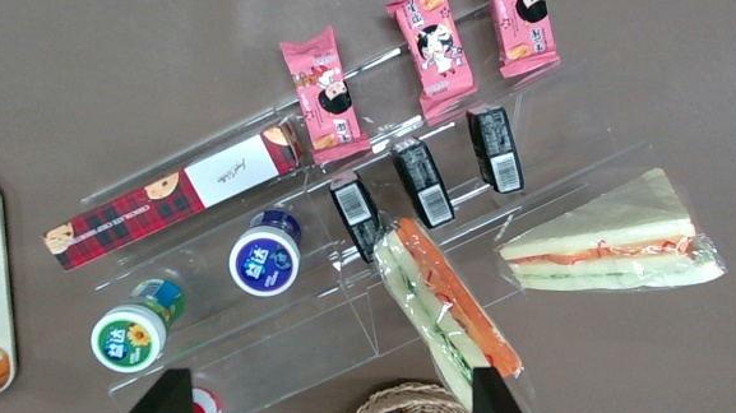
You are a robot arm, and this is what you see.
What lateral offset do the fingertips have to make up to be aligned with the sandwich at <630, 239>?
(A) right 8 inches (B) left 8 inches
A
What's the remaining forward stroke to the sandwich at <630, 239>?
(A) 31 inches (B) 15 inches (C) 8 inches
C
